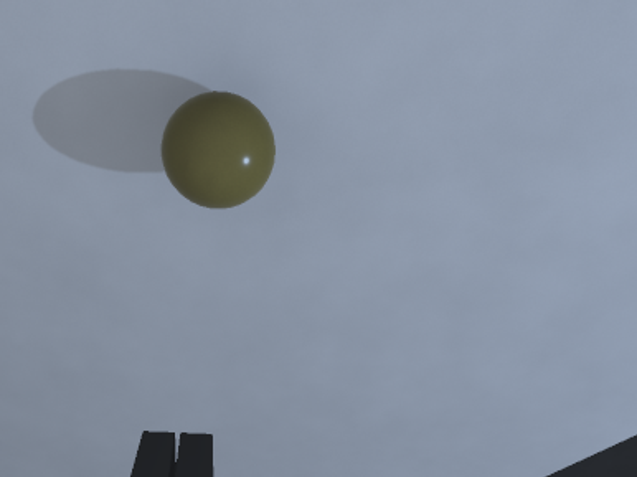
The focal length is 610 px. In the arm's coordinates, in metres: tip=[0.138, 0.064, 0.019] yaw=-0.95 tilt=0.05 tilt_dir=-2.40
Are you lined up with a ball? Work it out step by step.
Ball: at (218, 149)
Going straight down, the gripper lands at: (206, 195)
Offset right in the image ≈ 0.003 m
Offset up in the image ≈ 0.016 m
Image right, in the arm's axes = (cos(yaw), sin(yaw)) = (cos(-0.95), sin(-0.95)) = (0.582, -0.813)
Image up, in the arm's axes = (-sin(yaw), cos(yaw)) = (0.813, 0.582)
Move = offset right · image right + offset up · image up = 0.003 · (0.582, -0.813) + 0.016 · (0.813, 0.582) = (0.015, 0.007) m
Goal = tip + move = (0.138, 0.064) + (0.015, 0.007) = (0.153, 0.071) m
Length of the move = √(0.015² + 0.007²) = 0.017 m
Lined up (within 0.02 m)? 0.017 < 0.02, so yes
